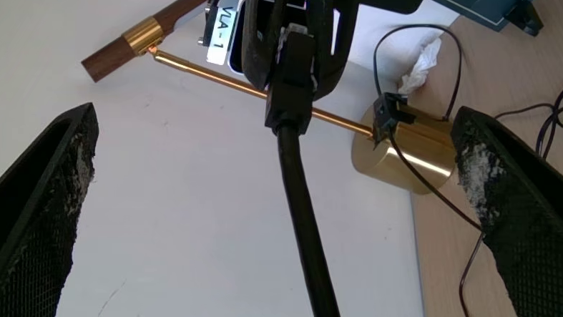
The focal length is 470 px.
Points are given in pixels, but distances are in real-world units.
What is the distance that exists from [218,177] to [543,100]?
0.396m

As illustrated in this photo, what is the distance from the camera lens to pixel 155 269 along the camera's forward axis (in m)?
0.516

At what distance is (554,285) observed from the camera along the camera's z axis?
0.249 feet

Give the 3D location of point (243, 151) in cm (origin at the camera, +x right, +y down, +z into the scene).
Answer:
(-5.5, -1.1, 66.7)

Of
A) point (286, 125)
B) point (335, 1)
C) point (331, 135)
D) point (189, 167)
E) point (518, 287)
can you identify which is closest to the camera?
point (518, 287)

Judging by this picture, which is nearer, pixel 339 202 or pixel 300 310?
pixel 300 310

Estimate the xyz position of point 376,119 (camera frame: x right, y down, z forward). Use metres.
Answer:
(0.131, -0.055, 0.671)

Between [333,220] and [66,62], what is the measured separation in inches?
16.73

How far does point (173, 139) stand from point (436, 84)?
16.97 inches

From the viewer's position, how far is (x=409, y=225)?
0.702 meters

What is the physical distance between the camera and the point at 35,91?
0.574 m

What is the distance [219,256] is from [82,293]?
0.158m

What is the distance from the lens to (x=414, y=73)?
81.4 centimetres

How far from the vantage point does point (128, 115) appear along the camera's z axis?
2.049 ft

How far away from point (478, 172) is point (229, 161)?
55.9cm

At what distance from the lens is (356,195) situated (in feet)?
2.281

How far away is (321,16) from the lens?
154mm

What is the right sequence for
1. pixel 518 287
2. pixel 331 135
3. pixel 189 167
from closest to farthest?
pixel 518 287, pixel 189 167, pixel 331 135

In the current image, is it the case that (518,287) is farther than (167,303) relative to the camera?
No

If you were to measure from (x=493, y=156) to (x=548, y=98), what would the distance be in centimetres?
53.4

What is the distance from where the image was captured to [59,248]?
0.262 ft

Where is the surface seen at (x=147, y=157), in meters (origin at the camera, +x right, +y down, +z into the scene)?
(-0.174, -0.002, 0.597)
